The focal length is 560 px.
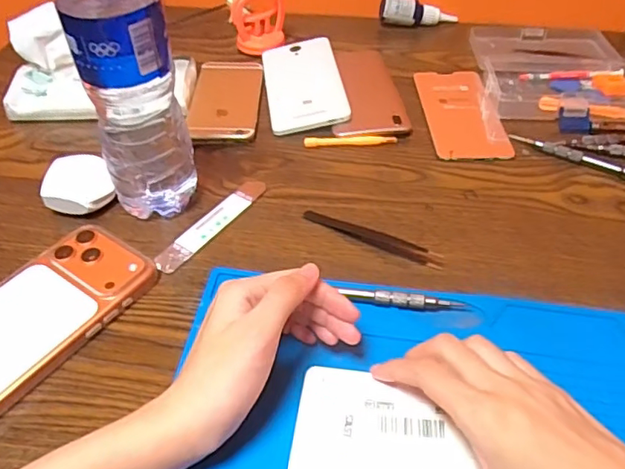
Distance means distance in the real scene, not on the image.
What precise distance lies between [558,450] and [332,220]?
0.798ft

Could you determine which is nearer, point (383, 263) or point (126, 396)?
point (126, 396)

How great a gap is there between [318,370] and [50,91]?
1.299ft

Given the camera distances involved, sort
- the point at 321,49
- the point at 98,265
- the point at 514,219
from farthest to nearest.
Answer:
the point at 321,49 > the point at 514,219 > the point at 98,265

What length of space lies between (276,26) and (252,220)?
0.299 meters

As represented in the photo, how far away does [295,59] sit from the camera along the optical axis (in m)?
0.598

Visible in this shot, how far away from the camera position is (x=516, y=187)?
47.3 cm

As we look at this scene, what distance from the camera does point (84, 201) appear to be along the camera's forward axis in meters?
0.435

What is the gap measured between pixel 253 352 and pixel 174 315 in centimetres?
11.9

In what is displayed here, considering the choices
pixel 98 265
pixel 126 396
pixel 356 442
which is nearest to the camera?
pixel 356 442

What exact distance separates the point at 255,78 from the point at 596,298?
38.6 centimetres

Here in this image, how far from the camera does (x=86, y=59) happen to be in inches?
13.65

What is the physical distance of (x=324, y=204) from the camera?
45.8 centimetres

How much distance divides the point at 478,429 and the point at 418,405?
6.1cm

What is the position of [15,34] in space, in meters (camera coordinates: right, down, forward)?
(-0.287, -0.194, 0.540)

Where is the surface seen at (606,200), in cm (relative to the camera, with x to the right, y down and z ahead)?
(24.3, -2.8, 46.3)

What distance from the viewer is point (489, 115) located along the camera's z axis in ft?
1.785

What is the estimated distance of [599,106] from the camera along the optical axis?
55.1cm

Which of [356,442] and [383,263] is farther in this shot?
[383,263]

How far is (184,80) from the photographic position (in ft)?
1.827

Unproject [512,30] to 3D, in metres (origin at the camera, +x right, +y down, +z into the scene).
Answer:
(0.235, -0.240, 0.657)

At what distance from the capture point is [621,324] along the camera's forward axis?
0.366 m

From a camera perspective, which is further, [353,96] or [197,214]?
[353,96]
